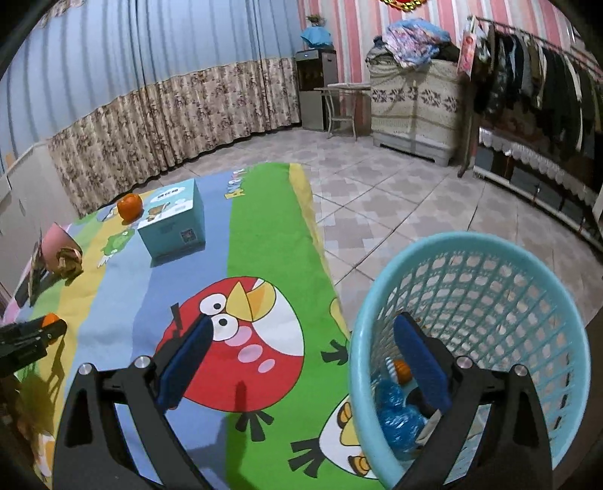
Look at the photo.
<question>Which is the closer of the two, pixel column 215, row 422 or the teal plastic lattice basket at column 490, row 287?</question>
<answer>pixel column 215, row 422</answer>
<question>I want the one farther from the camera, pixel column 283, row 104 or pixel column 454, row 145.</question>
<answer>pixel column 283, row 104</answer>
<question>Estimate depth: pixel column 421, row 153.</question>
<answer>about 1.58 meters</answer>
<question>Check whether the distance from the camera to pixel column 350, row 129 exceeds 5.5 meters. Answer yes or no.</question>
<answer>no</answer>
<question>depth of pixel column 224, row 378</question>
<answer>about 0.13 meters</answer>
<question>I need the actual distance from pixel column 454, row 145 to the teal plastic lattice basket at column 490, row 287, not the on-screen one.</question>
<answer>about 1.76 meters</answer>
